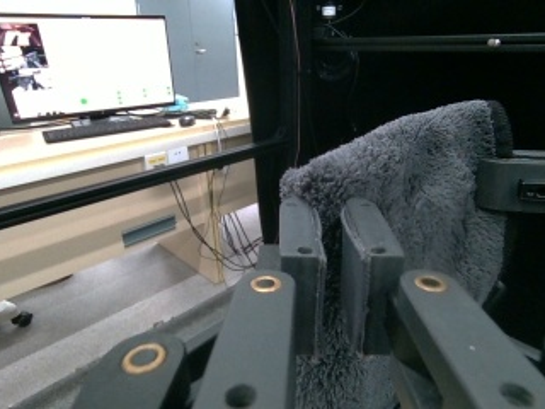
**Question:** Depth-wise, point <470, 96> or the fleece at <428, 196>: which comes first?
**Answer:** Weighing point <470, 96> against the fleece at <428, 196> for camera distance, the nearer is the fleece at <428, 196>.

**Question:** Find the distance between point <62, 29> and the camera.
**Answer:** In camera coordinates, point <62, 29> has a depth of 1.35 meters.

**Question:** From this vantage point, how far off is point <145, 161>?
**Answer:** The distance from the camera to point <145, 161> comes out to 1.33 meters.

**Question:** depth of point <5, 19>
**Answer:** The depth of point <5, 19> is 1.26 meters.

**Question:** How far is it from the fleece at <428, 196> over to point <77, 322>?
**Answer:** Taking depth into account, the fleece at <428, 196> and point <77, 322> are 1.69 meters apart.

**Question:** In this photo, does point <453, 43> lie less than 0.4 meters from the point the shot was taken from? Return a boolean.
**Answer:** False

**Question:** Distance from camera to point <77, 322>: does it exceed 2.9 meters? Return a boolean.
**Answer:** False

